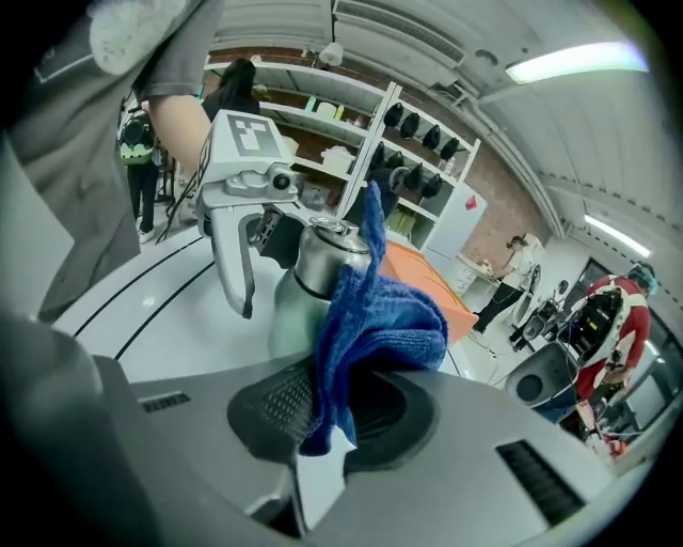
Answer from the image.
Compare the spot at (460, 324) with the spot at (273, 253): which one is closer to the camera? spot at (273, 253)
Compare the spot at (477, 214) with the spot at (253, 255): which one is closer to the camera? spot at (253, 255)
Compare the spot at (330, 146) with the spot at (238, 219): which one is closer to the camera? spot at (238, 219)
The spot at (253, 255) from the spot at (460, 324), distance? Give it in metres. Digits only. 0.379
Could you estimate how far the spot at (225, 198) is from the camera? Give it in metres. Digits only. 0.117
